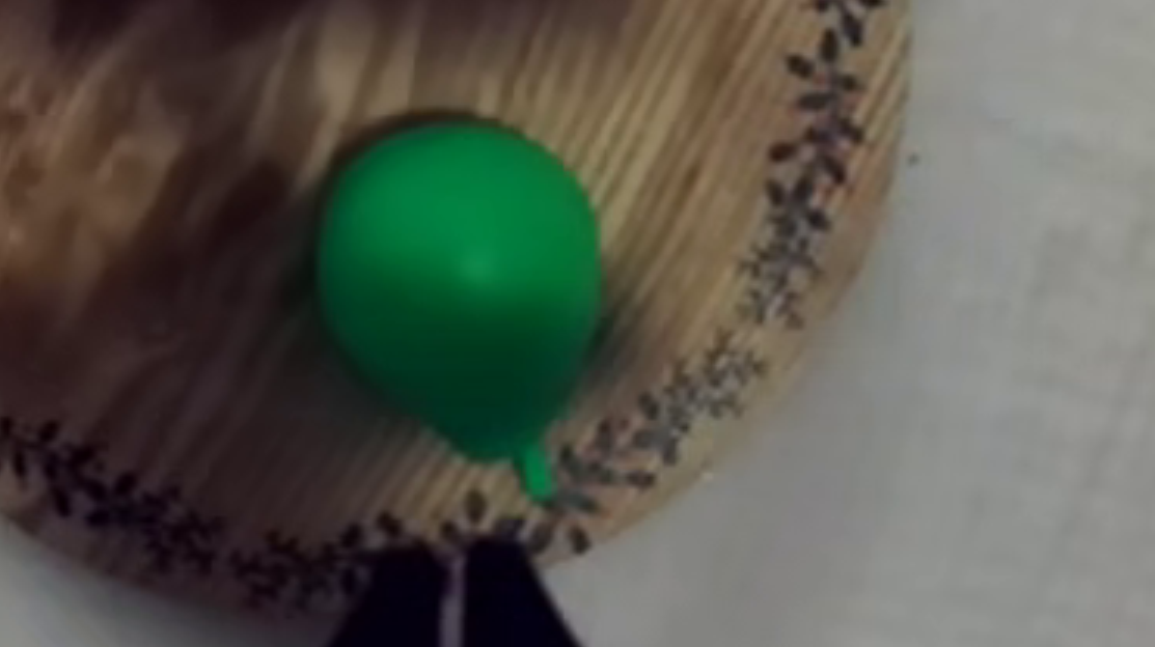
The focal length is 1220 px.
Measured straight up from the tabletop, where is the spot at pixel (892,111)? 15mm.
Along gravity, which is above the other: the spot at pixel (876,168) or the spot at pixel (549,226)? The spot at pixel (549,226).
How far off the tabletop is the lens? 305mm.
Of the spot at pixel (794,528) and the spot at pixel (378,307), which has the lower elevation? The spot at pixel (794,528).
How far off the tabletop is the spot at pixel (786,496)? 0mm.
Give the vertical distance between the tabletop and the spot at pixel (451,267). 58mm.
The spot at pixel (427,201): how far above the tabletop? 56mm.
